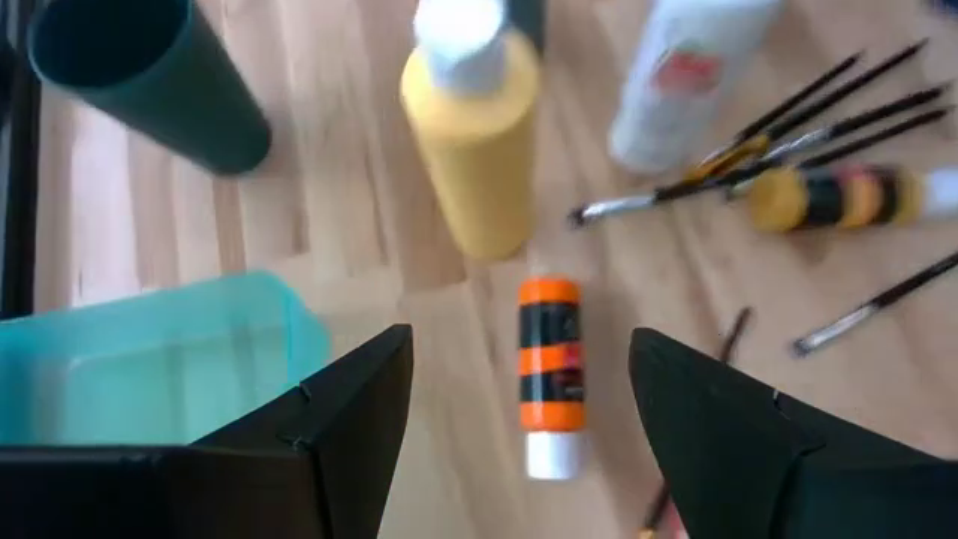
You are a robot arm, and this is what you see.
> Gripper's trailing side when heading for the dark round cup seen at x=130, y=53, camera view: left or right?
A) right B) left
A
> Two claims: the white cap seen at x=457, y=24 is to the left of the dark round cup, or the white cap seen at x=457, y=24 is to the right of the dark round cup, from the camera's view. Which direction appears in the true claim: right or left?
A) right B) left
A
